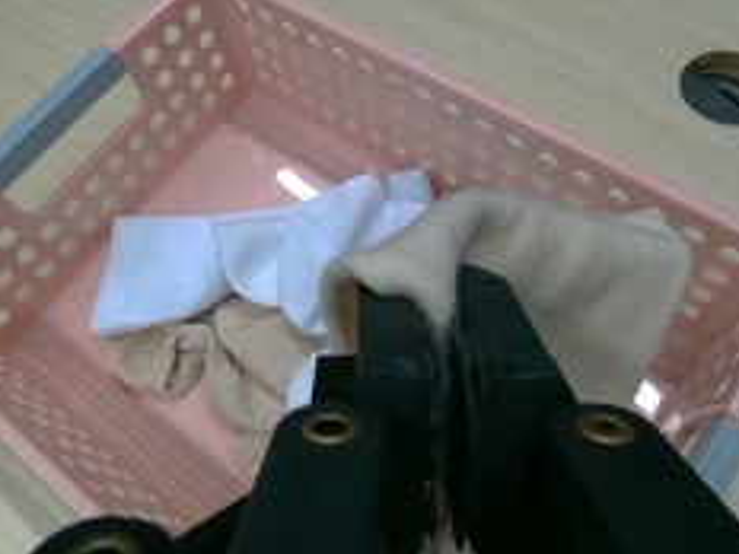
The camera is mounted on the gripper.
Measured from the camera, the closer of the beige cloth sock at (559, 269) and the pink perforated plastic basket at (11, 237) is the beige cloth sock.
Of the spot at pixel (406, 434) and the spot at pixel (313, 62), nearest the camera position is the spot at pixel (406, 434).
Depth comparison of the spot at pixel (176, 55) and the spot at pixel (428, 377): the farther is the spot at pixel (176, 55).
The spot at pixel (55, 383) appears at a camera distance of 12.9 inches.
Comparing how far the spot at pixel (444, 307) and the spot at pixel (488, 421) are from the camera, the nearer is the spot at pixel (488, 421).
